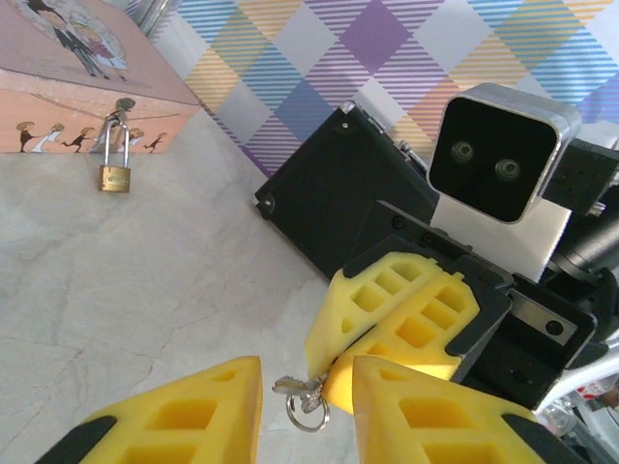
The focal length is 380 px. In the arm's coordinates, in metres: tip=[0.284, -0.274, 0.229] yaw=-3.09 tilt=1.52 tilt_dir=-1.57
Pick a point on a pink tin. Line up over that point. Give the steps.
Pink tin: pixel (73, 57)
Going straight down, the gripper lands: below the image
Error right in the image ≈ -0.188 m
Error up in the image ≈ 0.320 m
Image right, in the arm's axes = (cos(yaw), sin(yaw)) = (cos(-3.09), sin(-3.09)) = (-0.999, -0.052)
Image up, in the arm's axes = (-sin(yaw), cos(yaw)) = (0.052, -0.999)
Move = error right × image right + error up × image up = -0.188 × (-0.999, -0.052) + 0.320 × (0.052, -0.999) = (0.204, -0.310) m
New position = tip + move = (0.284, -0.274) + (0.204, -0.310) = (0.488, -0.584) m
Length of the move = √(0.204² + (-0.310)²) = 0.371 m
Lined up before the move (within 0.02 m)? 0.371 ≥ 0.02, so no
